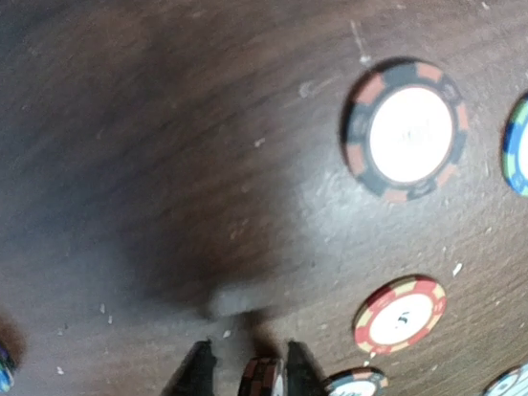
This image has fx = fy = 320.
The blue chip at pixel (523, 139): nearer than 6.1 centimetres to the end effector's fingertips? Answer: no
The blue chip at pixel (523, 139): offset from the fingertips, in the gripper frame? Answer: right: 9.3 centimetres, up: 6.9 centimetres, forward: 1.8 centimetres
